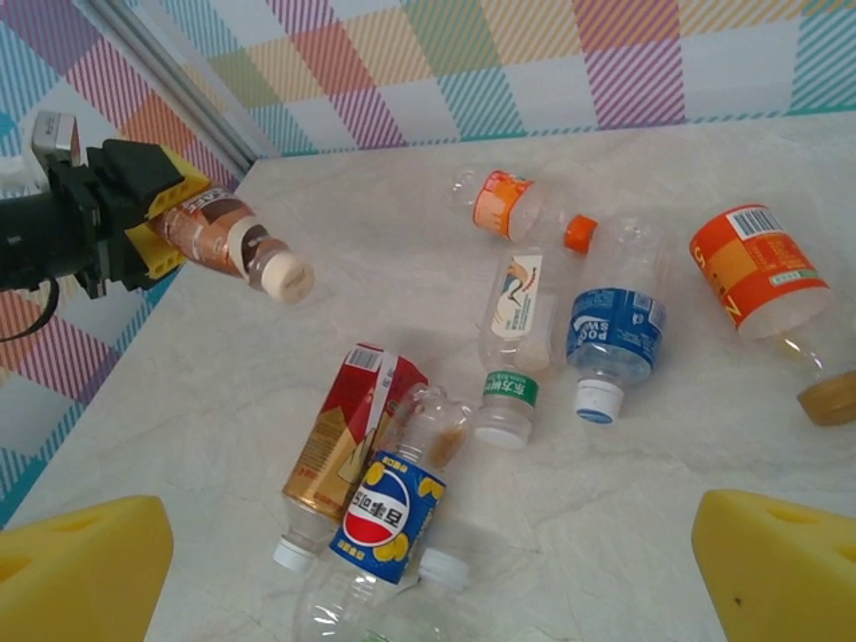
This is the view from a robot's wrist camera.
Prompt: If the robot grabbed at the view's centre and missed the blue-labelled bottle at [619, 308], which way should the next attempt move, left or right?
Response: Right.

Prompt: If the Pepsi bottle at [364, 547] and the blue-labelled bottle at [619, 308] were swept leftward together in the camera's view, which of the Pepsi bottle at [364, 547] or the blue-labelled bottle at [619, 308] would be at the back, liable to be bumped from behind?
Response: The blue-labelled bottle.

